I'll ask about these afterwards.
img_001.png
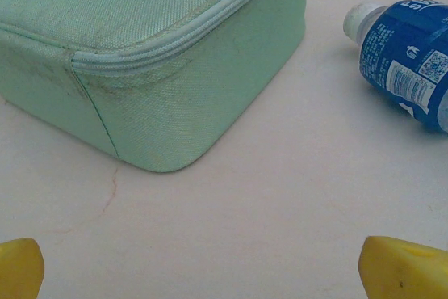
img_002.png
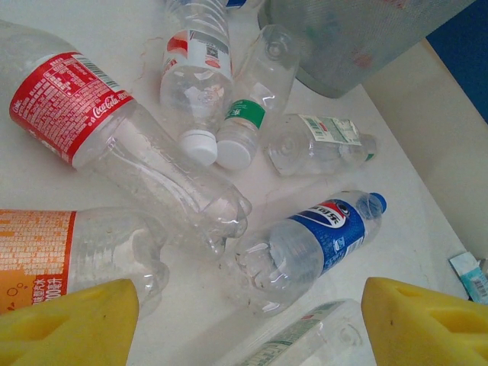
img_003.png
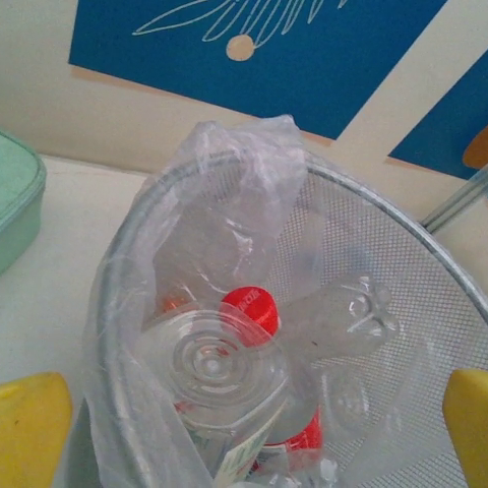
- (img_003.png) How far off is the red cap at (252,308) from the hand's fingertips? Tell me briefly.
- About 4.3 inches straight-line.
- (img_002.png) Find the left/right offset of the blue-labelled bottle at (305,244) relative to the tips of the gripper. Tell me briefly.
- 1.8 inches right to line up with the blue-labelled bottle at (305,244).
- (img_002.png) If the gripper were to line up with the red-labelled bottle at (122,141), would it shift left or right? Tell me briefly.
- For the red-labelled bottle at (122,141), it's left.
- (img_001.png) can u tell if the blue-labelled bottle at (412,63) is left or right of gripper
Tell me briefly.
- Hmm, right.
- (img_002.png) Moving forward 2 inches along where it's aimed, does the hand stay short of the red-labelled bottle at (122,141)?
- Yes
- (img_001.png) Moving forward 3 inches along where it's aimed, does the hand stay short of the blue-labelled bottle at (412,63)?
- Yes
